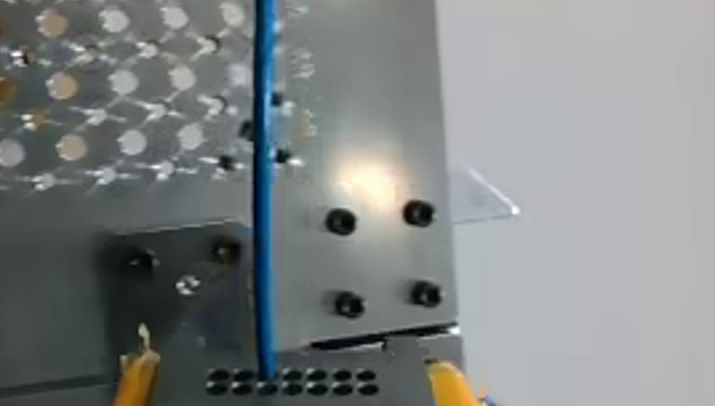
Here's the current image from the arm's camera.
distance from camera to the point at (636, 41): 34.5 cm
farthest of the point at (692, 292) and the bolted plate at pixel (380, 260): the point at (692, 292)
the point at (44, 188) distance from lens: 26.0 cm
